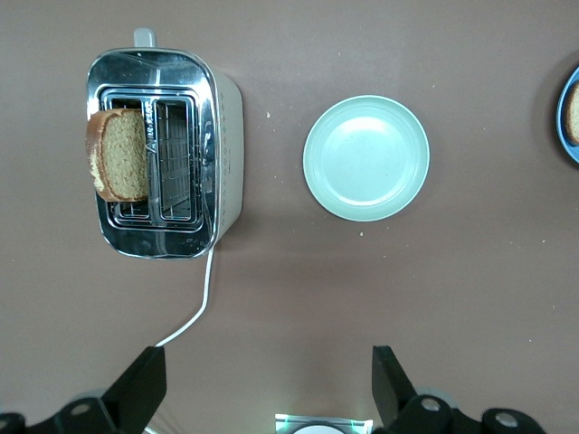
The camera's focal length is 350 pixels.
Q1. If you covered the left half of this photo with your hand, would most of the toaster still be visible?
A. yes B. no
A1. B. no

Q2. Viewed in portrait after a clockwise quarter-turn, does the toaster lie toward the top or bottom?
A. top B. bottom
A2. A. top

